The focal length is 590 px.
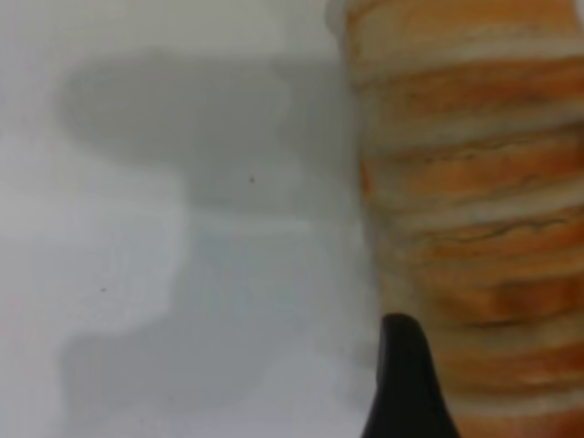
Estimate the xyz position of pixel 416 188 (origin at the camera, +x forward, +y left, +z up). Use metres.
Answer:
(0.141, -0.030, 0.007)

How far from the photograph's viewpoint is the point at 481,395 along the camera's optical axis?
5.44 inches

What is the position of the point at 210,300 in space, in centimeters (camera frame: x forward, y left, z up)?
(16.5, 2.3, -2.3)

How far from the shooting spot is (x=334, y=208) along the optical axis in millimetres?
170

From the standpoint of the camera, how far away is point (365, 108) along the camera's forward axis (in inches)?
6.04

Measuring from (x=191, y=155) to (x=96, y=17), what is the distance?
0.043 metres

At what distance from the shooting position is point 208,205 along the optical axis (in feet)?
0.538

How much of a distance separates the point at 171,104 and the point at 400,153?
63 mm

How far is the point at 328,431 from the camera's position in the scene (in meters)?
0.173

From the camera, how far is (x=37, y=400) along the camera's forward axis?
0.520ft

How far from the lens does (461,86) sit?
0.136 m

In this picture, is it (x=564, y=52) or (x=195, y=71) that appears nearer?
(x=564, y=52)

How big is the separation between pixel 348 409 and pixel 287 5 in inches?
4.57

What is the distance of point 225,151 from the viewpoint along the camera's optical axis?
0.164m

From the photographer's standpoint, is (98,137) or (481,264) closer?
(481,264)

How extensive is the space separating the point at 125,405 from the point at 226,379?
0.091ft

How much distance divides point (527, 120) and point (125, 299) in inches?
4.38

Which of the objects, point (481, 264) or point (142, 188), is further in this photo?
point (142, 188)

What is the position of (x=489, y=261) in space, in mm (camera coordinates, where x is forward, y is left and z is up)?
(137, -46, -10)

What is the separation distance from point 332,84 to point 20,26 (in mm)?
83

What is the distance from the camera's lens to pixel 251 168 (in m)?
0.165
